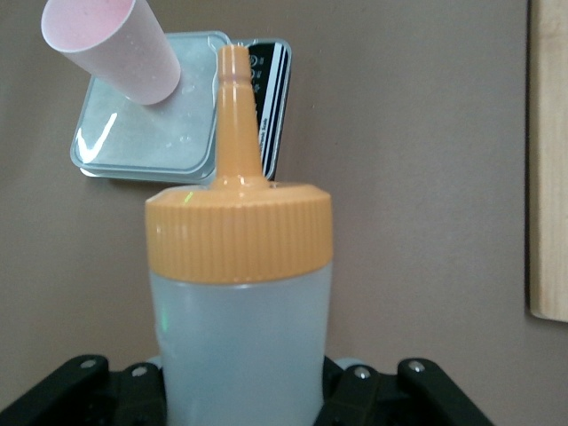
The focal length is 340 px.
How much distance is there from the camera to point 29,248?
355 millimetres

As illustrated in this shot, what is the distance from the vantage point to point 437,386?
93 millimetres

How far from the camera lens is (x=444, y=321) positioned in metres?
0.256

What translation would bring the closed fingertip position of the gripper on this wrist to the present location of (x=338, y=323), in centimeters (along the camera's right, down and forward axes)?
(5.2, 2.7, 10.9)

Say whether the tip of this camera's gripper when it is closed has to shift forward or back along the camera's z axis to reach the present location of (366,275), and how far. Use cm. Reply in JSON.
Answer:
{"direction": "forward", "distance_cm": 11.2}

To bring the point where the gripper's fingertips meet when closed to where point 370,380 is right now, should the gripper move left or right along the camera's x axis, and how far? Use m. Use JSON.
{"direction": "right", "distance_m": 0.037}

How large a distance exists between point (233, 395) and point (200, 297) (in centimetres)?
2.7

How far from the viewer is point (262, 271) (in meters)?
0.078

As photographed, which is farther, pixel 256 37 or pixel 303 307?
pixel 256 37

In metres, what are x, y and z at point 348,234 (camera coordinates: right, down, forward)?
(0.052, 0.017, 0.286)

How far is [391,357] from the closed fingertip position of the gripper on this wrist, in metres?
0.140

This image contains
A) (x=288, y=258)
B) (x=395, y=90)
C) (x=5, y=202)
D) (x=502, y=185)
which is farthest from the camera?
(x=5, y=202)

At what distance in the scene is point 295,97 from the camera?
0.325m

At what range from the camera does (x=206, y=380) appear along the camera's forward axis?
84 millimetres

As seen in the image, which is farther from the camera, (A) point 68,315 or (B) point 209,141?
(A) point 68,315

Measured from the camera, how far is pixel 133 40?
0.791 feet

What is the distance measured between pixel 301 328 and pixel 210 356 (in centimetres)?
2.4

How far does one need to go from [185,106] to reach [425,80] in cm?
21.5

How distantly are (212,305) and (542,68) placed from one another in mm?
317

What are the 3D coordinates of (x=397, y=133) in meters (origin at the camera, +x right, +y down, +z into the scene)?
(0.096, -0.070, 0.297)

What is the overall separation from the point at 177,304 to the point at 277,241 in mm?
28

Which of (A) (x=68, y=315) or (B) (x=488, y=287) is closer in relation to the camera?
(B) (x=488, y=287)

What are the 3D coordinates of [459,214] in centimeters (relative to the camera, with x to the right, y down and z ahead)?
(13.7, 0.0, 27.1)

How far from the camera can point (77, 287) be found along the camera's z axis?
332 mm

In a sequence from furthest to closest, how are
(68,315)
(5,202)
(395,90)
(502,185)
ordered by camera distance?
1. (5,202)
2. (68,315)
3. (395,90)
4. (502,185)

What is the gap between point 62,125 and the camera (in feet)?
1.253

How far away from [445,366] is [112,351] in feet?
0.924
